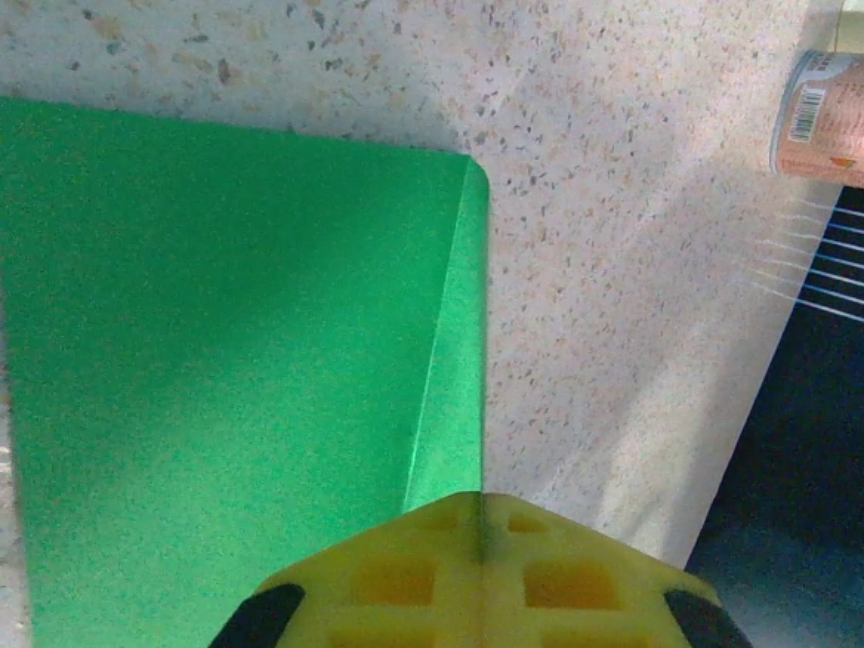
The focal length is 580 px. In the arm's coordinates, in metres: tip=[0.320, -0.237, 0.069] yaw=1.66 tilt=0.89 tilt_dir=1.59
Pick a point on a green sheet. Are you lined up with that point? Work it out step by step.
Green sheet: at (244, 308)
Going straight down, the gripper lands at: (281, 392)
Gap right in the picture ≈ -0.004 m
Gap up in the picture ≈ 0.021 m
Picture right, in the arm's axes = (cos(yaw), sin(yaw)) = (cos(1.66), sin(1.66)) = (-0.089, 0.996)
Picture up, in the arm's axes = (-sin(yaw), cos(yaw)) = (-0.996, -0.089)
Move = gap right * picture right + gap up * picture up = -0.004 * (-0.089, 0.996) + 0.021 * (-0.996, -0.089) = (-0.021, -0.006) m
Goal = tip + move = (0.320, -0.237) + (-0.021, -0.006) = (0.299, -0.243) m
Distance to move = sqrt((-0.021)^2 + (-0.006)^2) = 0.022 m
Lined up (within 0.02 m)? 0.022 >= 0.02, so no
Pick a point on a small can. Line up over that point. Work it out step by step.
Small can: at (852, 108)
Going straight down, the gripper lands at: (281, 392)
Gap right in the picture ≈ 0.338 m
Gap up in the picture ≈ 0.015 m
Picture right, in the arm's axes = (cos(yaw), sin(yaw)) = (cos(1.66), sin(1.66)) = (-0.089, 0.996)
Picture up, in the arm's axes = (-sin(yaw), cos(yaw)) = (-0.996, -0.089)
Move = gap right * picture right + gap up * picture up = 0.338 * (-0.089, 0.996) + 0.015 * (-0.996, -0.089) = (-0.045, 0.335) m
Goal = tip + move = (0.320, -0.237) + (-0.045, 0.335) = (0.275, 0.098) m
Distance to move = sqrt((-0.045)^2 + 0.335^2) = 0.338 m
Already lined up (within 0.02 m)? 0.338 >= 0.02, so no
